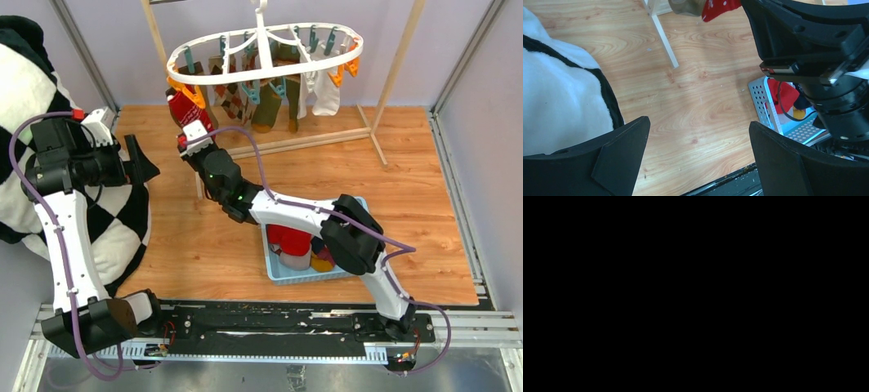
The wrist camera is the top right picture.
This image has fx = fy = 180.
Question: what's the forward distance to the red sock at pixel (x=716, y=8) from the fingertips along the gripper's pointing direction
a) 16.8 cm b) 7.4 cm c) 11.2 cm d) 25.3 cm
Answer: a

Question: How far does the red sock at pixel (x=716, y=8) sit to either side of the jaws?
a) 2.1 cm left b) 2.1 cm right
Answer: b

